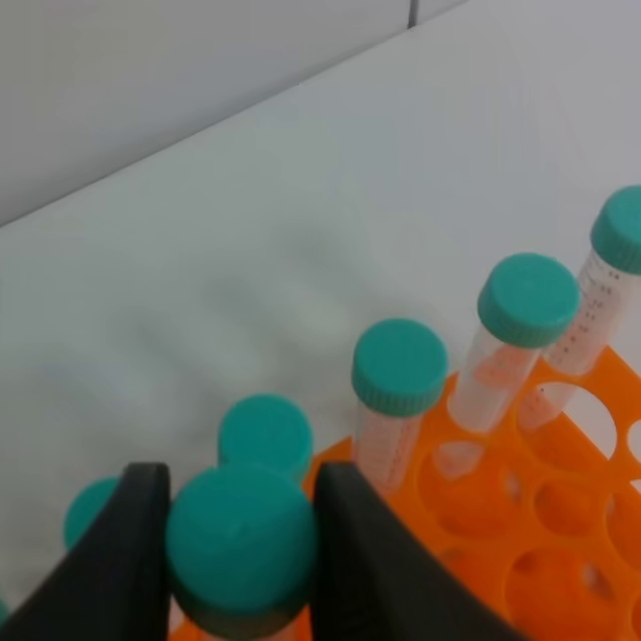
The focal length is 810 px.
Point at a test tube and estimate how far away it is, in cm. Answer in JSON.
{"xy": [242, 530], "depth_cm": 10.4}
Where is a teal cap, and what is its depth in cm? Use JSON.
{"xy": [529, 297], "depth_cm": 18.4}
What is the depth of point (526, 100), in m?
0.387
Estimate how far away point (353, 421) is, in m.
0.304
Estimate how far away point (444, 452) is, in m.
0.244
